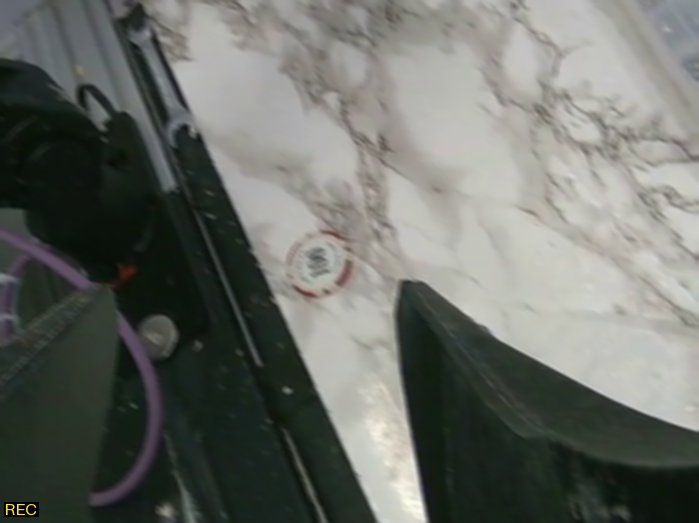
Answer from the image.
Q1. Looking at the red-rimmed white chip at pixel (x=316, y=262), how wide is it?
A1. 0.037 m

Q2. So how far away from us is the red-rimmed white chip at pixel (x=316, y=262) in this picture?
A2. 0.423 m

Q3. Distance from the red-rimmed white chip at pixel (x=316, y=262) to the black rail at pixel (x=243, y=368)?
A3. 0.074 m

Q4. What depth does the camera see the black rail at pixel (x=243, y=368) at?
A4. 0.420 m

